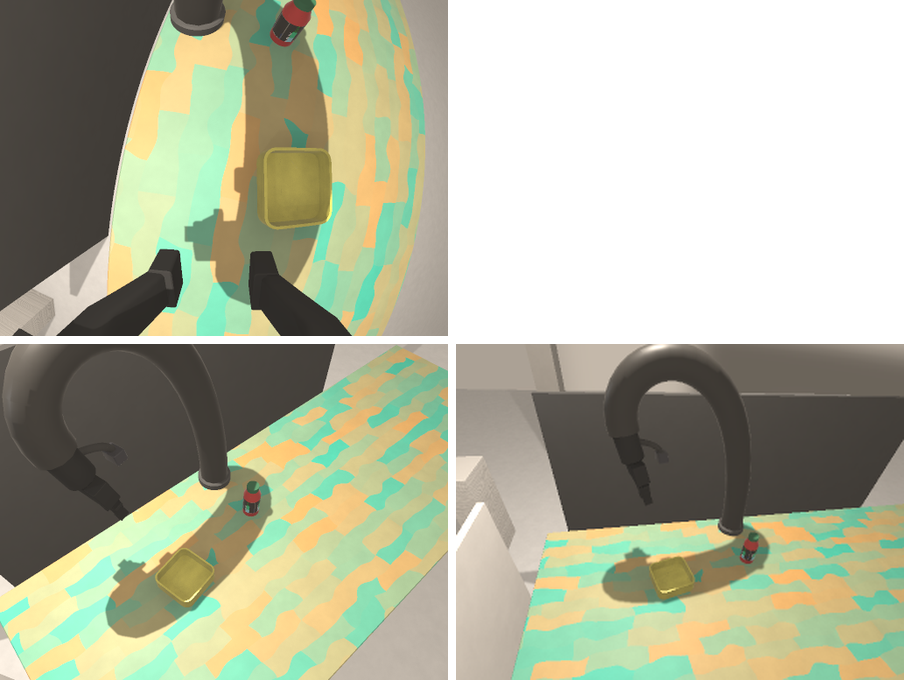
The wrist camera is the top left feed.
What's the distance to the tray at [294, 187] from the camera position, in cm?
31.6 centimetres
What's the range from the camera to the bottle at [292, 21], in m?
0.263 metres
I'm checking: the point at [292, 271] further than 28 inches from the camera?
no
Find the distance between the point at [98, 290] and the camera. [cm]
94.4 centimetres
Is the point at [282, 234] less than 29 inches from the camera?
yes
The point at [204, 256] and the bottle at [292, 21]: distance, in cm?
35.8 centimetres
